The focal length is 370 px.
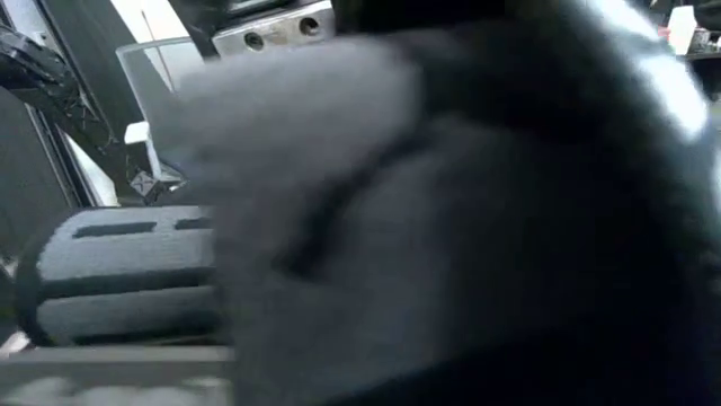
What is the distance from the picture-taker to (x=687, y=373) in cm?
3.6

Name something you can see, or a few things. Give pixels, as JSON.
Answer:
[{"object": "black cloth", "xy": [451, 226]}]
